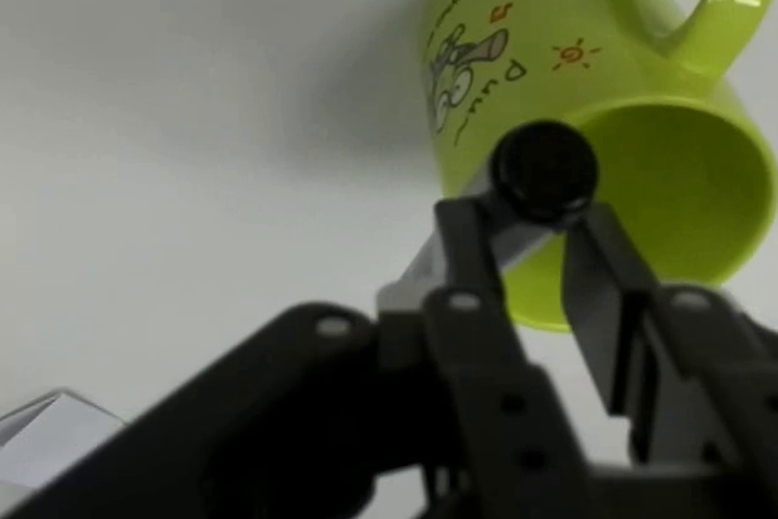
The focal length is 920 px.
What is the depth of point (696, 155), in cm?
25.6
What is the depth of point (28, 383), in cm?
42.9
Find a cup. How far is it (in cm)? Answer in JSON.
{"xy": [563, 42], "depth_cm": 23.9}
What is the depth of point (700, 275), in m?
0.25
